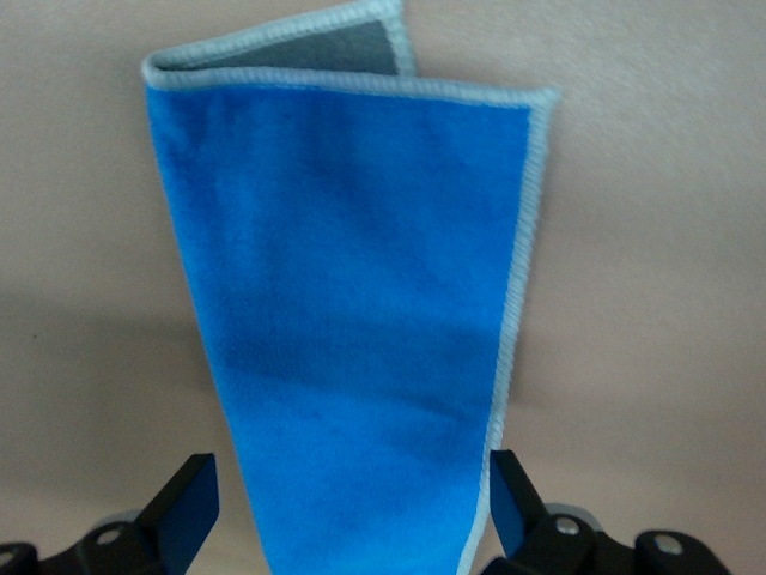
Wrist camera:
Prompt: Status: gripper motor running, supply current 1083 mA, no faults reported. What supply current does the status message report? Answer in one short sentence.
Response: The reported supply current is 1083 mA.

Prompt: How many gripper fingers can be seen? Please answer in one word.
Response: Two

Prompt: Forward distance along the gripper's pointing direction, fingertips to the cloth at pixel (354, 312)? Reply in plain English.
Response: The forward distance from the fingertips along the gripper's pointing direction to the cloth at pixel (354, 312) is 22mm.

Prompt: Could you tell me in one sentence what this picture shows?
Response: A folded blue cloth with a pale blue stitched border lies on a plain beige surface, with two black gripper fingers reaching in from the bottom corners.

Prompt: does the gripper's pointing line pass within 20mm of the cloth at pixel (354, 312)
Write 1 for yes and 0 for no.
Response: 0

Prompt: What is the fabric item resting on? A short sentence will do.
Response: It is lying on a plain beige surface.

